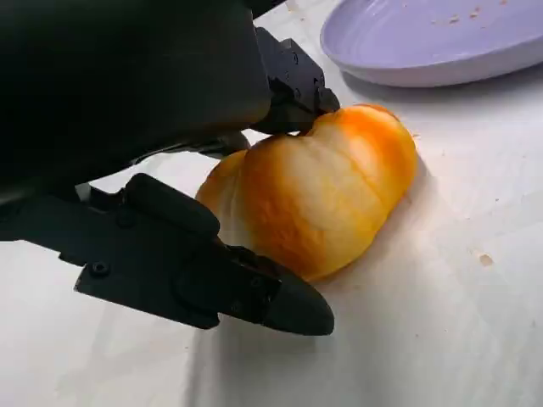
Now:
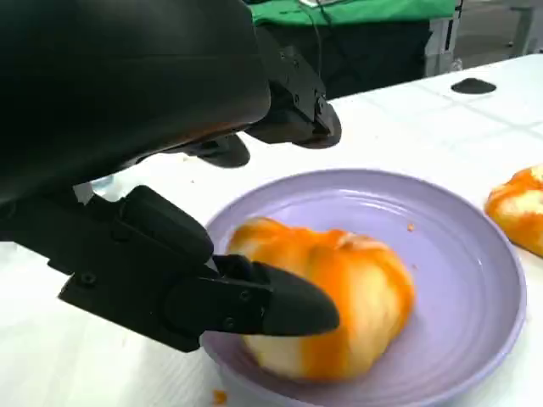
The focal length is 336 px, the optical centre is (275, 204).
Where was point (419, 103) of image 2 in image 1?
out of view
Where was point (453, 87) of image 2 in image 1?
out of view
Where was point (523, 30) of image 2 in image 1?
out of view
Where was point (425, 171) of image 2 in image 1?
out of view
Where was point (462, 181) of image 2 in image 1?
out of view
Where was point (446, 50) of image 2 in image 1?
out of view
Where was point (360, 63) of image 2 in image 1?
out of view
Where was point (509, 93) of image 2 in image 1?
out of view
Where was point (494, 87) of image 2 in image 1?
out of view
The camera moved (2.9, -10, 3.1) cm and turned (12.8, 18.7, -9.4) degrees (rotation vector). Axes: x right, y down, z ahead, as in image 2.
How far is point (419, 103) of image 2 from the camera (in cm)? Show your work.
Match in image 1: out of view, so can't triangulate
Depth ~ 48.6 cm
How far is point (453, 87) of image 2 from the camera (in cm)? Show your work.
Match in image 1: out of view, so can't triangulate
Depth ~ 52.1 cm
